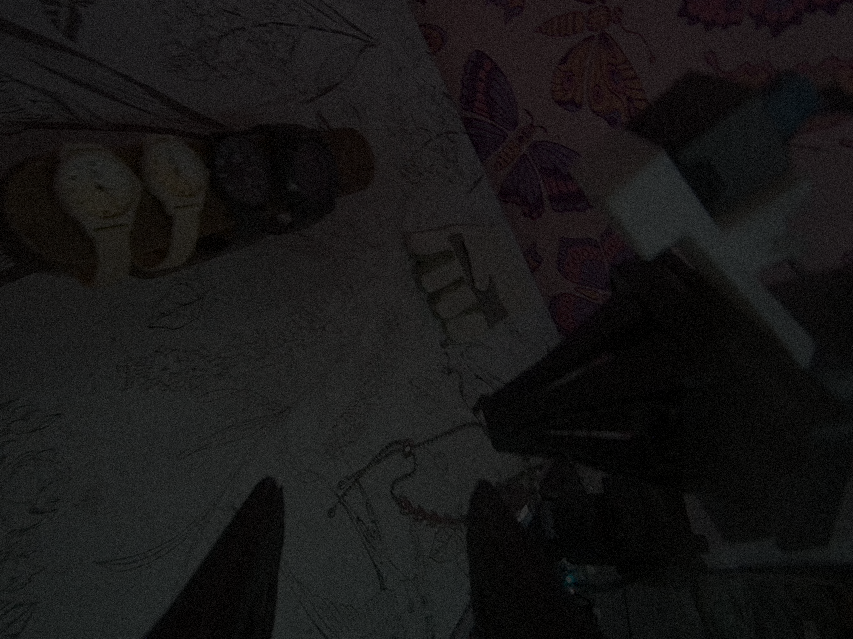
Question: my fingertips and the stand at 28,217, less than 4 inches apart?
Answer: No

